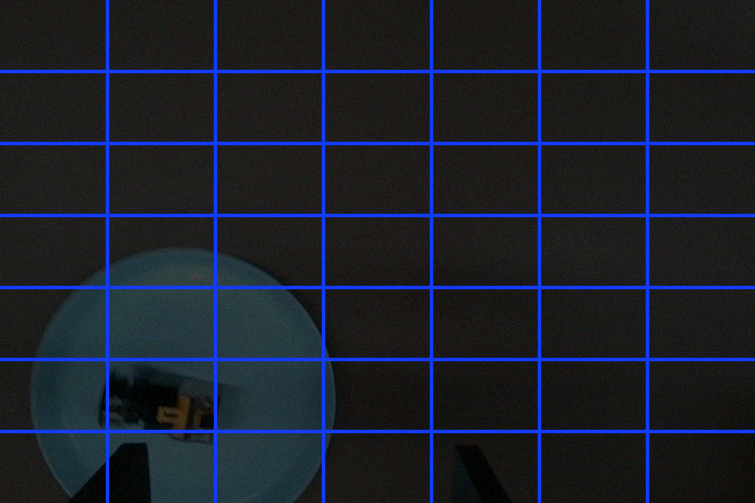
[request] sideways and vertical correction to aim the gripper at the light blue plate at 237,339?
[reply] 5.1 centimeters left / 0.9 centimeters up.
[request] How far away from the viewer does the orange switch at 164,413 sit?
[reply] ~29.8 centimeters.
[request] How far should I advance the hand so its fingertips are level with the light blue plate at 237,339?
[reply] ~16.5 centimeters.
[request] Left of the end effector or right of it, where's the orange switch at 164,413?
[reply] Left.
